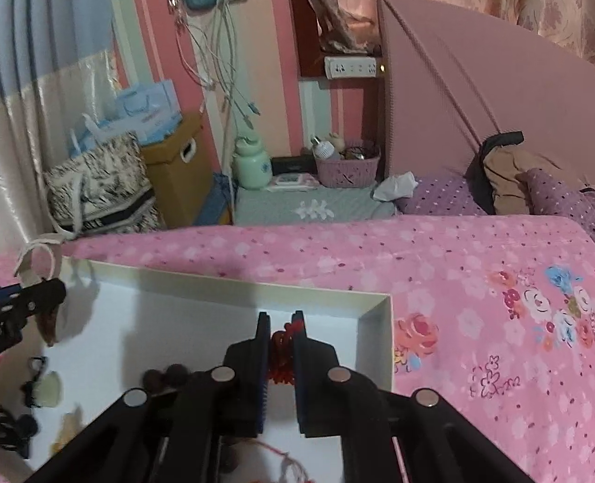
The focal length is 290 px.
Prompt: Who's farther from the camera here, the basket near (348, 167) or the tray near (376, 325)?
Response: basket

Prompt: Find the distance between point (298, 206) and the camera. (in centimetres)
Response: 80.4

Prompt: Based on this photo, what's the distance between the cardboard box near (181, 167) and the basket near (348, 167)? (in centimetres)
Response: 46.7

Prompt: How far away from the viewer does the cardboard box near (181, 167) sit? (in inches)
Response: 27.5

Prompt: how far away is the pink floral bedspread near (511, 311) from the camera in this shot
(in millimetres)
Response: 187

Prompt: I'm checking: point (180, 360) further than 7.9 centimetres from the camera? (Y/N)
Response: Y.

